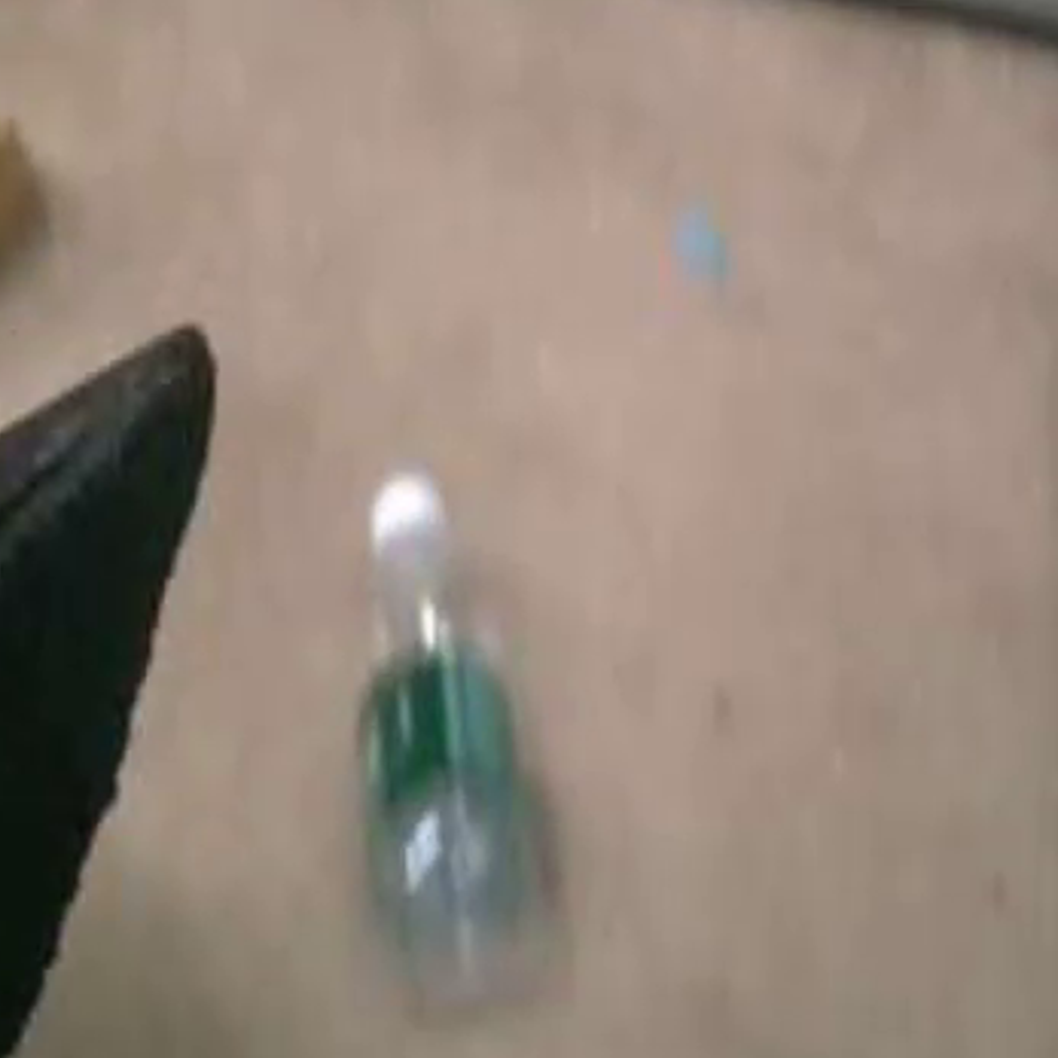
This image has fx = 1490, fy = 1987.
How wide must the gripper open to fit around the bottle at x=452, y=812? Approx. 0.057 m.
